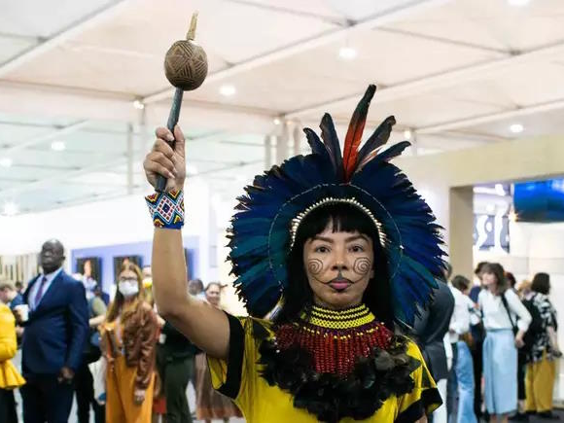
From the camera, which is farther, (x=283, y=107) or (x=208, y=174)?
(x=208, y=174)

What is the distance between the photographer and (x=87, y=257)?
12230 mm

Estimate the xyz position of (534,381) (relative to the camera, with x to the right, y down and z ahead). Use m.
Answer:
(2.38, 1.60, 9.27)

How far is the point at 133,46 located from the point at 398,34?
311 centimetres

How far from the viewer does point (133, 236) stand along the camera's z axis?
1140cm

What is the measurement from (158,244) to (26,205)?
20.5 m

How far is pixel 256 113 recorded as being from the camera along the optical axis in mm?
15757

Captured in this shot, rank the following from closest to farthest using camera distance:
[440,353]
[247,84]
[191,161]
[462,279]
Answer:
[440,353] < [462,279] < [247,84] < [191,161]

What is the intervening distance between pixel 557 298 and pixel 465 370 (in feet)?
32.6

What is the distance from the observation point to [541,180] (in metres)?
9.78

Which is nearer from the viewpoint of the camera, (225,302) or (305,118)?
(225,302)

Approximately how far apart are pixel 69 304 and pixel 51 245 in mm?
388

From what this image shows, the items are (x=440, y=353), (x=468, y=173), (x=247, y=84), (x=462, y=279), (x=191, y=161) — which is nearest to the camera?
(x=440, y=353)

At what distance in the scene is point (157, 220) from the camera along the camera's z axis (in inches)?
71.8

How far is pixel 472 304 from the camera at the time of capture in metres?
7.93

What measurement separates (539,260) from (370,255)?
15684 millimetres

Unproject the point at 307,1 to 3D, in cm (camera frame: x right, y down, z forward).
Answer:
(26, -214, 1006)

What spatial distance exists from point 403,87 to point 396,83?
0.36 feet

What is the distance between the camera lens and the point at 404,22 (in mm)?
10904

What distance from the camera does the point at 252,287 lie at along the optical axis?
7.06ft

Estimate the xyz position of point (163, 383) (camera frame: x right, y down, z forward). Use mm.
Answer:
(-835, 1217, 6993)

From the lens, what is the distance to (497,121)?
16.2 m

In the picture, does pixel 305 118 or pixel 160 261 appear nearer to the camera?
pixel 160 261
